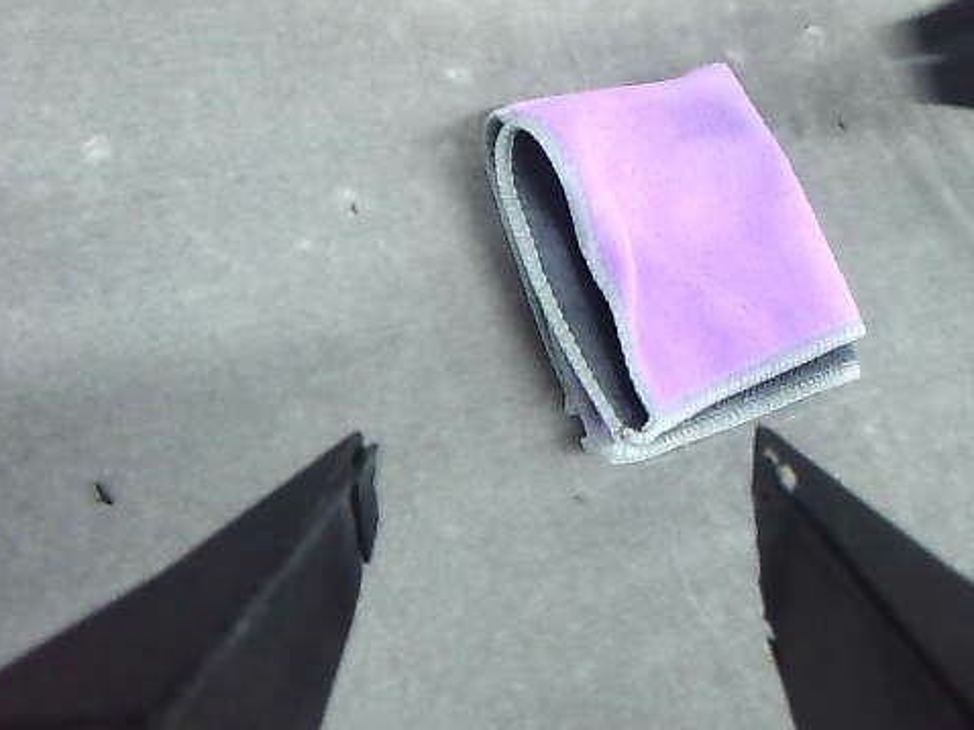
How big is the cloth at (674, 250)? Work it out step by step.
Actual size ≈ 13.2 cm
Endpoints: (617, 88), (735, 425)
Size in the image = √((735 - 617)² + (425 - 88)²) = 357 px
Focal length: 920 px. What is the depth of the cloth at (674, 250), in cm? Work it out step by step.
Depth = focal length · actual size / size in the image = 920 · 13.2 / 357 = 34.0 cm
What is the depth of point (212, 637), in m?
0.078
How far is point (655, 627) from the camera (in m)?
0.295
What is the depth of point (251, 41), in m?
0.331
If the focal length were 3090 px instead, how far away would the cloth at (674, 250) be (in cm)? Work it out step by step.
Depth = focal length · actual size / size in the image = 3090 · 13.2 / 357 = 114.3 cm
